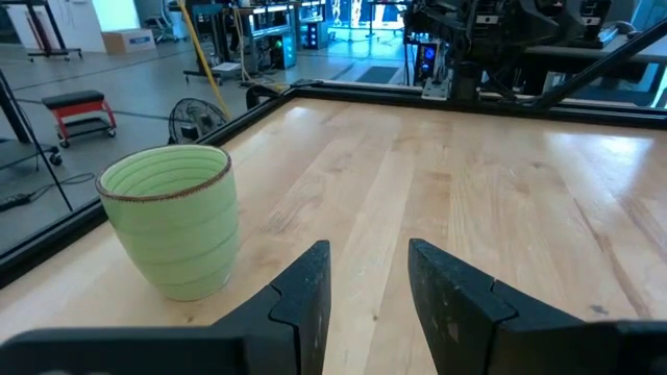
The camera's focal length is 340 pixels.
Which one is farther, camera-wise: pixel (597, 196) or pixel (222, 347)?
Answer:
pixel (597, 196)
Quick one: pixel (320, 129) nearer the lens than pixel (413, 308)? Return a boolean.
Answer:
false
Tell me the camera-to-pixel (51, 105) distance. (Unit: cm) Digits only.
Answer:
266.5
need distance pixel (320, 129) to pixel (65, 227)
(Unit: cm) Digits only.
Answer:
38.7
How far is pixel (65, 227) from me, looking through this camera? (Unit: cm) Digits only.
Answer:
32.0
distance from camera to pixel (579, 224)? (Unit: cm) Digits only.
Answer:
35.2
